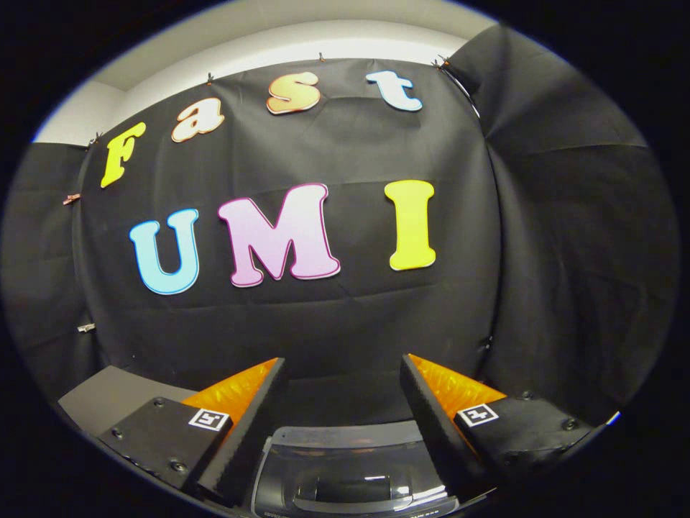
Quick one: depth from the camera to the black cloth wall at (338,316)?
Roughly 730 mm.
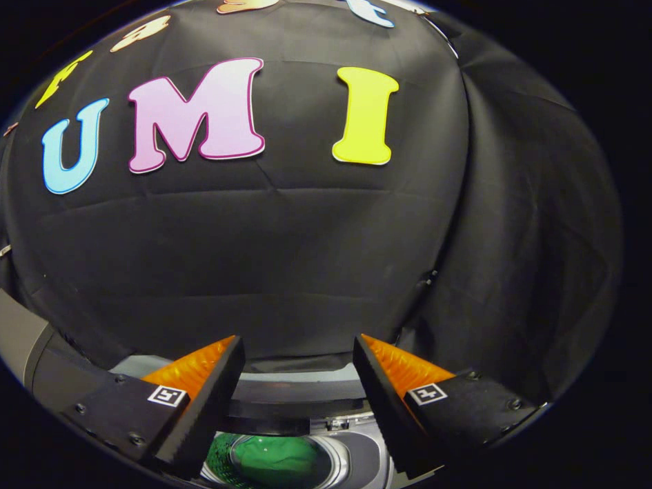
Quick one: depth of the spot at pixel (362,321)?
Roughly 795 mm.
